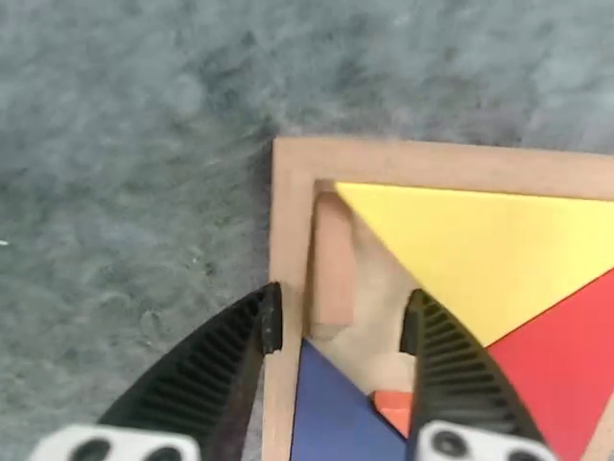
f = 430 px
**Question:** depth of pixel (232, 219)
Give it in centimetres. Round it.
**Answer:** 12 centimetres, roughly.

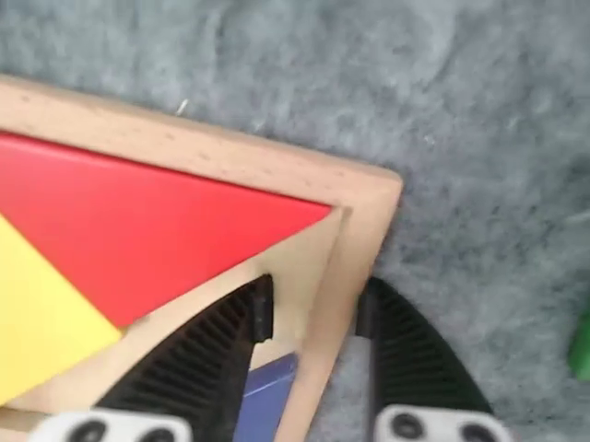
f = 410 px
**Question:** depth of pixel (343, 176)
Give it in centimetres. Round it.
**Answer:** 10 centimetres, roughly.

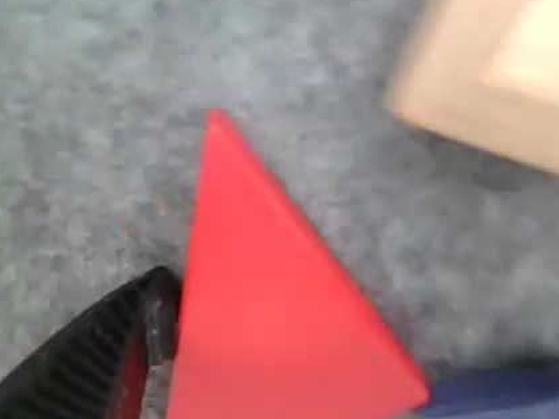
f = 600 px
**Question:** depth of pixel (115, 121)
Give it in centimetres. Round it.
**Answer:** 10 centimetres, roughly.

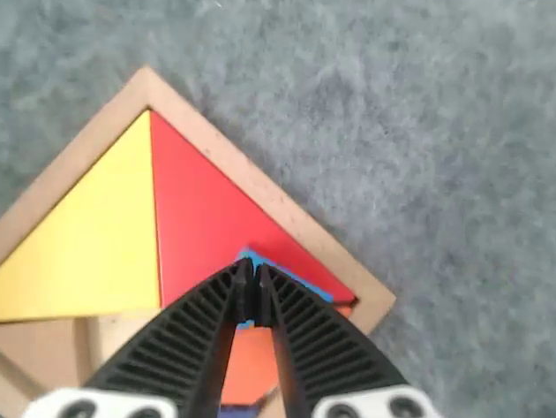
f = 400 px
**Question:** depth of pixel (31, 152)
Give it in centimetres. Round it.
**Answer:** 15 centimetres, roughly.

